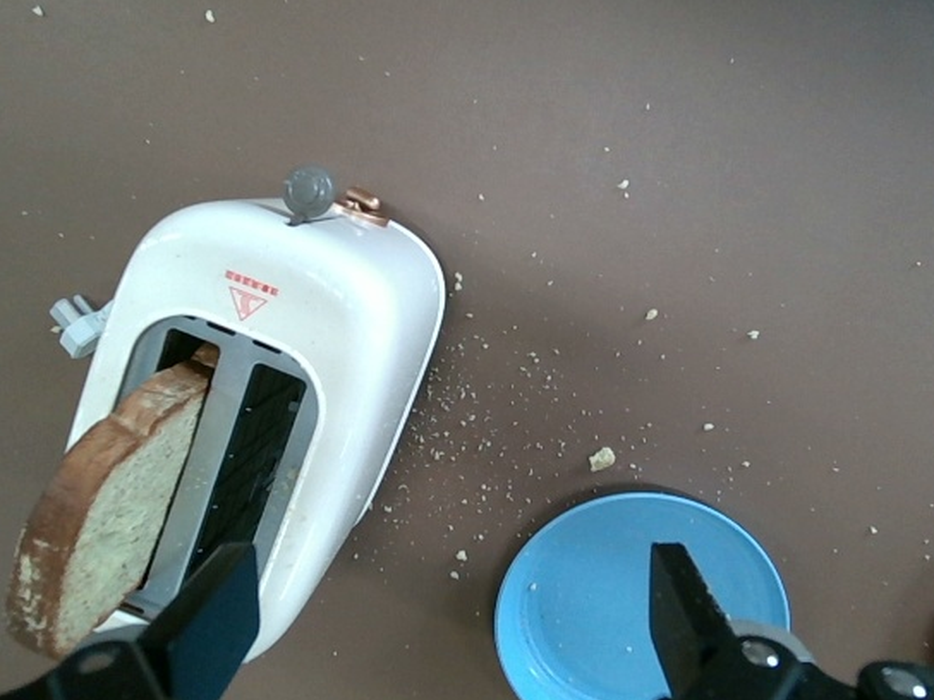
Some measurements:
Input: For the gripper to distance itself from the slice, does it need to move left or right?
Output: right
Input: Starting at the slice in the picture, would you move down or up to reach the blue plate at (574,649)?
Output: down
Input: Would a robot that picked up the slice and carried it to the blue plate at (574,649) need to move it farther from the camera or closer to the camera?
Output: farther
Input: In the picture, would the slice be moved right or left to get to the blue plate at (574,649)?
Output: right
